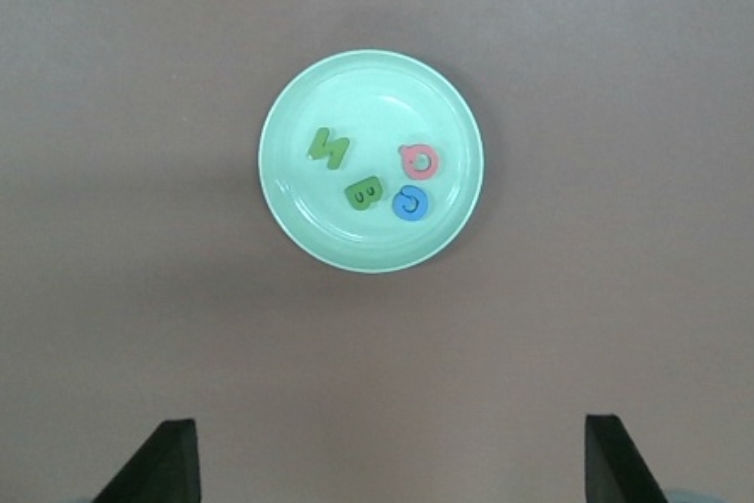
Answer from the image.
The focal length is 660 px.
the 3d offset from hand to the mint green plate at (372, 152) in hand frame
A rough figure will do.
left: 4 cm; up: 4 cm; forward: 44 cm

